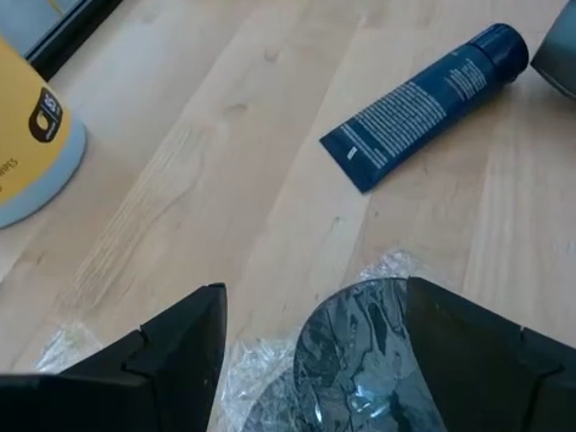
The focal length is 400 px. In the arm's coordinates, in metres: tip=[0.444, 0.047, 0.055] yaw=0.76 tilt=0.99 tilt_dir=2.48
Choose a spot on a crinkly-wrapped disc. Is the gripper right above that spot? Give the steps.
Crinkly-wrapped disc: at (365, 353)
Going straight down, the gripper lands at: (330, 342)
Error right in the image ≈ 0.012 m
Error up in the image ≈ -0.005 m
Image right, in the arm's axes = (cos(yaw), sin(yaw)) = (cos(0.76), sin(0.76)) = (0.725, 0.689)
Image up, in the arm's axes = (-sin(yaw), cos(yaw)) = (-0.689, 0.725)
Move = error right × image right + error up × image up = 0.012 × (0.725, 0.689) + (-0.005) × (-0.689, 0.725) = (0.012, 0.005) m
Target = tip + move = (0.444, 0.047) + (0.012, 0.005) = (0.456, 0.052) m
Distance to move = √(0.012² + 0.005²) = 0.013 m
Lined up (within 0.02 m)? 0.013 < 0.02, so yes
